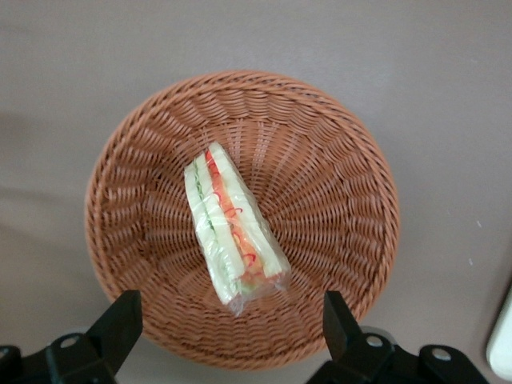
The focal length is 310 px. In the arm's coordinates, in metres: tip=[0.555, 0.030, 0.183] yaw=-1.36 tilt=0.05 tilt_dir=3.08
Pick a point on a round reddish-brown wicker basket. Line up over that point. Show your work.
Round reddish-brown wicker basket: at (336, 208)
Going straight down, the gripper lands at: (241, 250)
Offset right in the picture ≈ 0.093 m
Offset up in the picture ≈ 0.004 m
Picture right, in the arm's axes = (cos(yaw), sin(yaw)) = (cos(-1.36), sin(-1.36)) = (0.209, -0.978)
Picture up, in the arm's axes = (-sin(yaw), cos(yaw)) = (0.978, 0.209)
Move = offset right · picture right + offset up · picture up = 0.093 · (0.209, -0.978) + 0.004 · (0.978, 0.209) = (0.023, -0.090) m
Goal = tip + move = (0.555, 0.030) + (0.023, -0.090) = (0.578, -0.060) m
Length of the move = √(0.023² + (-0.090)²) = 0.093 m
Lined up to begin with (within 0.02 m)? 0.093 ≥ 0.02, so no
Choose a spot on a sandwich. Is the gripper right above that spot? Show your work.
Sandwich: at (233, 228)
Going straight down, the gripper lands at: (241, 250)
Offset right in the picture ≈ -0.008 m
Offset up in the picture ≈ 0.011 m
Picture right, in the arm's axes = (cos(yaw), sin(yaw)) = (cos(-1.36), sin(-1.36)) = (0.209, -0.978)
Picture up, in the arm's axes = (-sin(yaw), cos(yaw)) = (0.978, 0.209)
Move = offset right · picture right + offset up · picture up = -0.008 · (0.209, -0.978) + 0.011 · (0.978, 0.209) = (0.009, 0.010) m
Goal = tip + move = (0.555, 0.030) + (0.009, 0.010) = (0.564, 0.040) m
Length of the move = √(0.009² + 0.010²) = 0.013 m
Lined up (within 0.02 m)? 0.013 < 0.02, so yes
